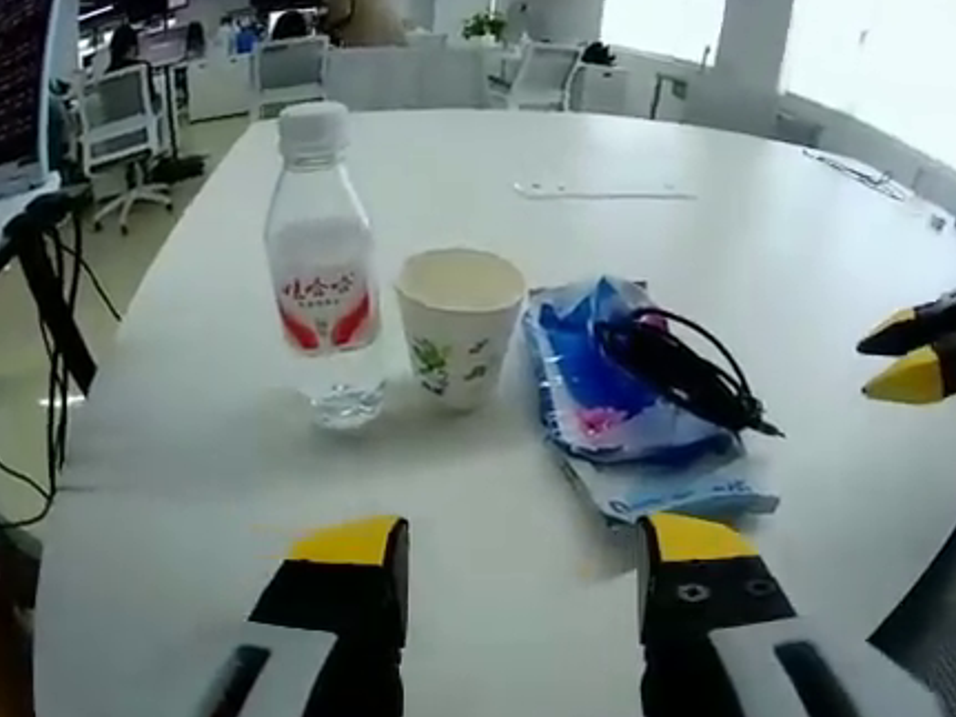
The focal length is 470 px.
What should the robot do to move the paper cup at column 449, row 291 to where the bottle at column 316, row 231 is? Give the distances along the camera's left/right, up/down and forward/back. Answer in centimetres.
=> 4.7 cm left / 2.2 cm up / 8.4 cm back.
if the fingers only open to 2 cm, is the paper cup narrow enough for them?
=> No.
